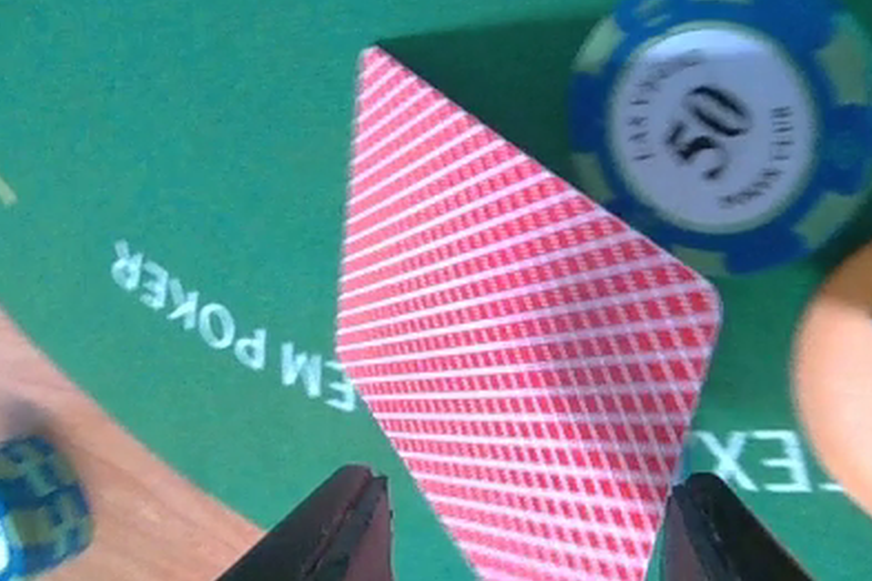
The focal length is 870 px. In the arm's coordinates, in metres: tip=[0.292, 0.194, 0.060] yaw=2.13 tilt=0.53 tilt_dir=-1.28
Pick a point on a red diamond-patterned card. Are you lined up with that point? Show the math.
Red diamond-patterned card: at (526, 344)
Where the gripper would land: (623, 420)
Gap right in the picture ~ -0.020 m
Gap up in the picture ~ 0.003 m
Picture right, in the arm's axes = (cos(yaw), sin(yaw)) = (cos(2.13), sin(2.13)) = (-0.531, 0.848)
Picture up, in the arm's axes = (-sin(yaw), cos(yaw)) = (-0.848, -0.531)
Move = gap right * picture right + gap up * picture up = -0.020 * (-0.531, 0.848) + 0.003 * (-0.848, -0.531) = (0.008, -0.019) m
New position = tip + move = (0.292, 0.194) + (0.008, -0.019) = (0.300, 0.175) m
Distance to move = sqrt(0.008**2 + (-0.019)**2) = 0.021 m
Lined up (within 0.02 m)? 0.021 >= 0.02, so no
